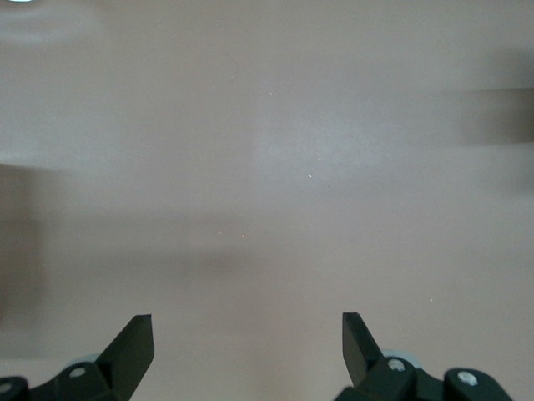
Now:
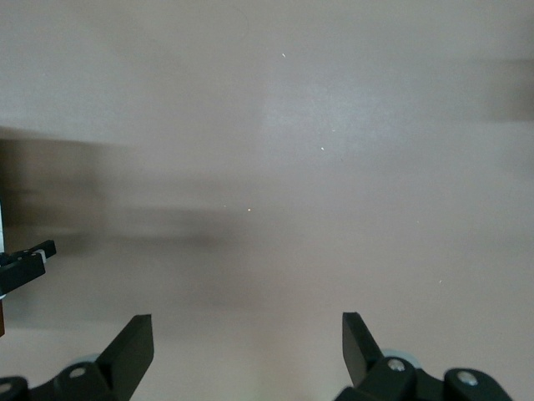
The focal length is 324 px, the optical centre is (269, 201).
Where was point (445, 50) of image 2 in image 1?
[418, 83]
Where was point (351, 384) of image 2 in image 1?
on the gripper
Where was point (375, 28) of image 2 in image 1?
[352, 67]
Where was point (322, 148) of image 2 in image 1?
[309, 175]
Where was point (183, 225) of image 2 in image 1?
[182, 253]
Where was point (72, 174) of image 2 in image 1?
[77, 207]
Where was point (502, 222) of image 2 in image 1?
[486, 240]
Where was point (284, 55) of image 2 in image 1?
[270, 93]
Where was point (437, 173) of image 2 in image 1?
[419, 195]
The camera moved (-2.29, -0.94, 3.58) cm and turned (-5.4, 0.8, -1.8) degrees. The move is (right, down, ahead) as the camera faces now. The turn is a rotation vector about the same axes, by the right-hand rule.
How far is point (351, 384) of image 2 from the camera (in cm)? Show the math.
Same point in image 1: it moves with the camera, so can't triangulate
Depth by eye ≈ 65.5 cm
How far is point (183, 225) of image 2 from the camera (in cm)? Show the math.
Same point in image 1: (182, 253)
Lens distortion: small
Corrected for the turn = (182, 253) rotated by (5.4, -0.8, 1.8) degrees = (177, 219)
Parallax in x = 177 − 183 = -6 px, too small to triangulate
Depth by eye ≈ 60.5 cm
